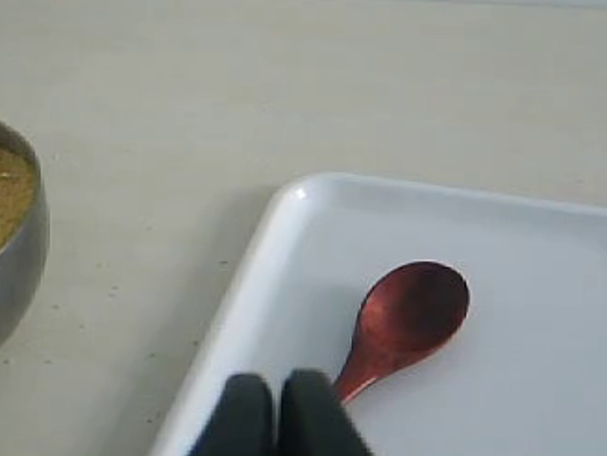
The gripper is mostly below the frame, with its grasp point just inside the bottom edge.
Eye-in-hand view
Where does the spoon sit laterally compared with the fingertips in inches? No need to be exact. Reply in plain English. -> The left/right gap between the gripper fingers and the spoon measures 2 in to the right.
The tray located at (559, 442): lateral and vertical shift needed to align the TCP in inches? No need to be exact. Reply in plain English. -> The horizontal and vertical correction to target the tray is 4 in to the right and 5 in down.
Report the distance the spoon lies ahead of the fingertips along the gripper's heading. [inches] No need to be exact. Reply in plain English. -> Projected onto the approach axis, the distance from the fingertips to the spoon comes to 9 in.
How far forward until the jaws are level with the tray in inches? No need to be exact. Reply in plain English. -> The forward offset of the tray from the gripper's fingertips along the tool axis is 7 in.
